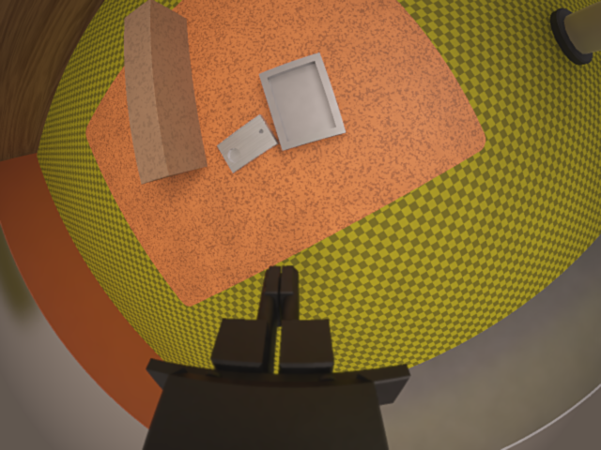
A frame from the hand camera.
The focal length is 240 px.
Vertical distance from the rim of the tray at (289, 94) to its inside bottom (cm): 0.8
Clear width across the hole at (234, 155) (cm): 1.7
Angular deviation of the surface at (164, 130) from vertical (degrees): 1
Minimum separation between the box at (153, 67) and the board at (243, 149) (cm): 2.4
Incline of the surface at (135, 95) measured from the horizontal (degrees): 0
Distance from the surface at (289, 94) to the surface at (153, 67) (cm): 15.4
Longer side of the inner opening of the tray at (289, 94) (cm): 7.7
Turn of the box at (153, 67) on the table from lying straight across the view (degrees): 80
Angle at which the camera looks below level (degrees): 68
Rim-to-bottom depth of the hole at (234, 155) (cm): 0.6
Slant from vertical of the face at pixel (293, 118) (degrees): 90
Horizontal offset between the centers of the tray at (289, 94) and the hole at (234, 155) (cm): 10.0
